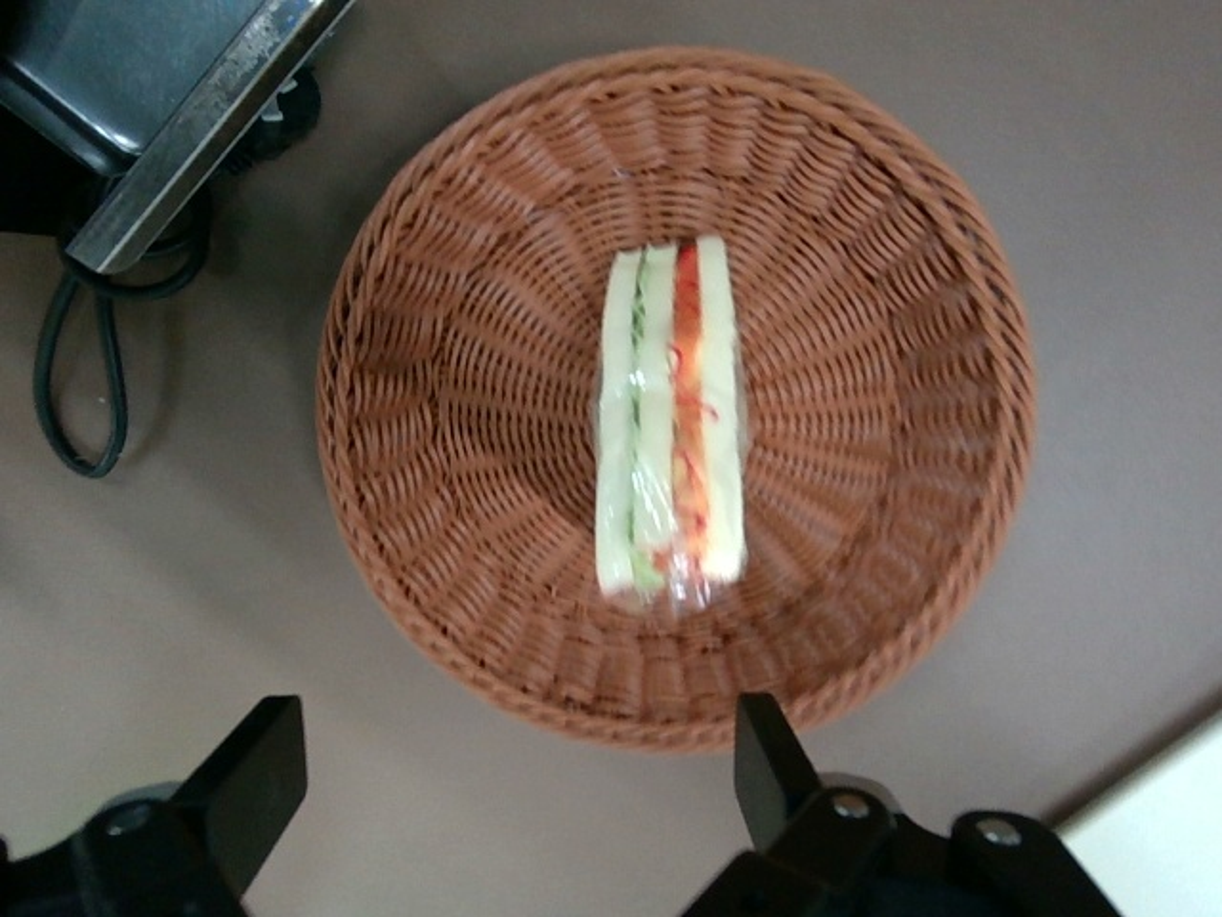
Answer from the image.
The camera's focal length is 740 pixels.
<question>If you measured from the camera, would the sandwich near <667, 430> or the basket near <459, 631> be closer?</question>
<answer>The sandwich.</answer>
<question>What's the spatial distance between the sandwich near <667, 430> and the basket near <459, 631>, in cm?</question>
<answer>15.2cm.</answer>
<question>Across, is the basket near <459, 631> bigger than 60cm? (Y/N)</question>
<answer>N.</answer>
